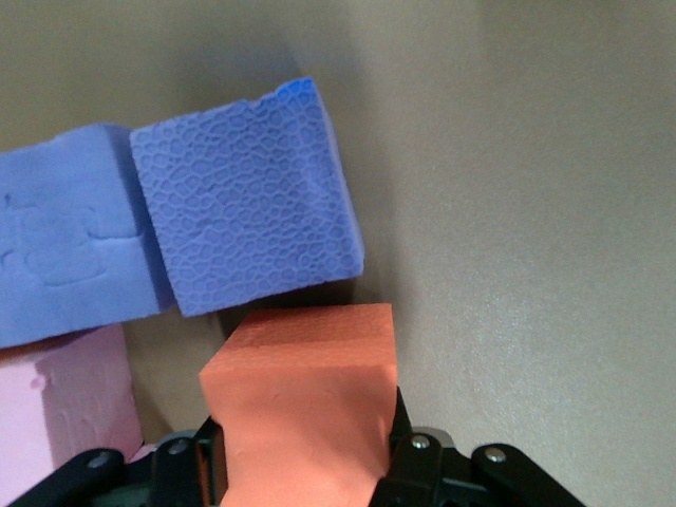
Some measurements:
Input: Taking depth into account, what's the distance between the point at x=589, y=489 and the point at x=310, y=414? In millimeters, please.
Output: About 151 millimeters.
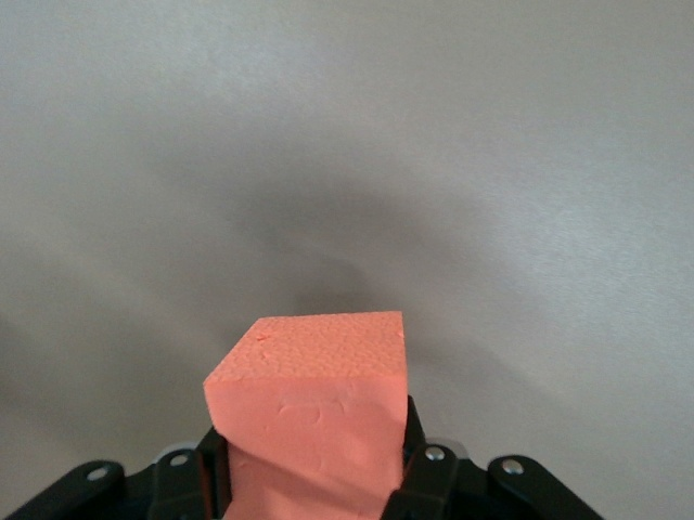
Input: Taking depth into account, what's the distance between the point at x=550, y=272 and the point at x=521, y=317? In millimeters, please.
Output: About 28 millimeters.
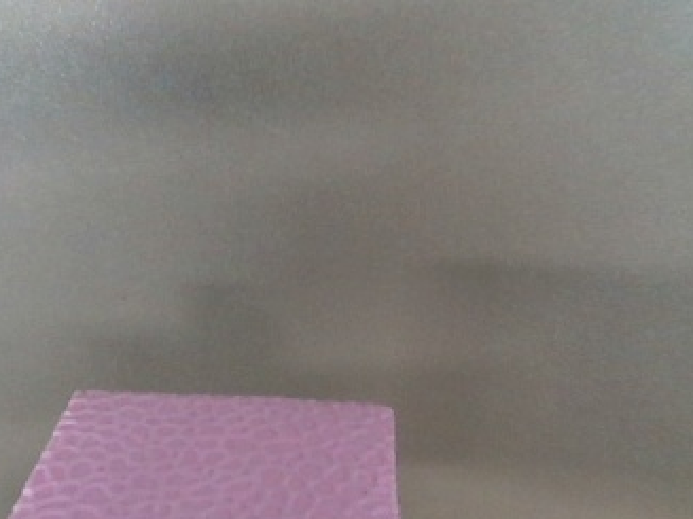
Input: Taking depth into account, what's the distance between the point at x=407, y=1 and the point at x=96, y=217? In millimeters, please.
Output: About 107 millimeters.
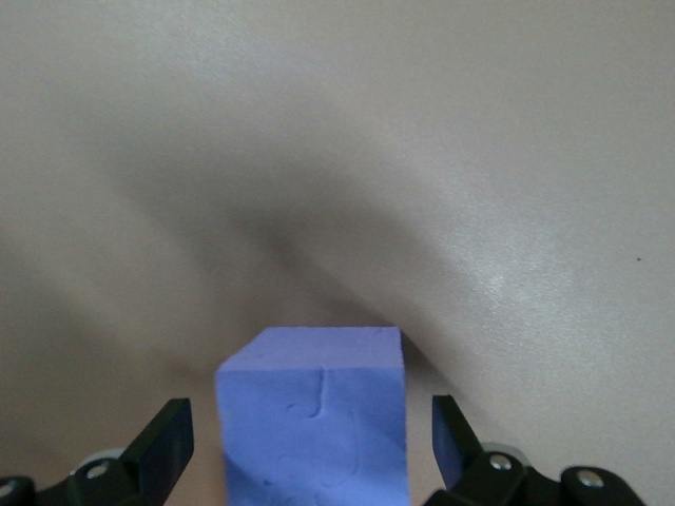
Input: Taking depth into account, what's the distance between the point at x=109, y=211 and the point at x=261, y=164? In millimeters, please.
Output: About 79 millimeters.
